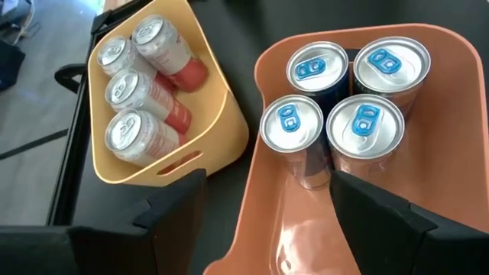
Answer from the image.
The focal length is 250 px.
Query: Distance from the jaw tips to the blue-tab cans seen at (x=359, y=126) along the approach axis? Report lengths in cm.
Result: About 7.4 centimeters.
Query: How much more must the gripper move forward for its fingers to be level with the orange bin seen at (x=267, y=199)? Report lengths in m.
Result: About 0.150 meters.
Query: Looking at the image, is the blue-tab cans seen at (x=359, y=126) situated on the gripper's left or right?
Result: Right.
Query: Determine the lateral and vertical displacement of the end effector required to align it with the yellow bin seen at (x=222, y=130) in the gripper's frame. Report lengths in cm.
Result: 3.7 centimeters to the left and 2.7 centimeters down.
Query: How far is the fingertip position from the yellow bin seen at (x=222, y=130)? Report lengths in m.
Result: About 0.168 meters.
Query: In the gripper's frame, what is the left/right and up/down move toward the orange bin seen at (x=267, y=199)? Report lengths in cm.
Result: 1.4 centimeters to the right and 10.8 centimeters down.
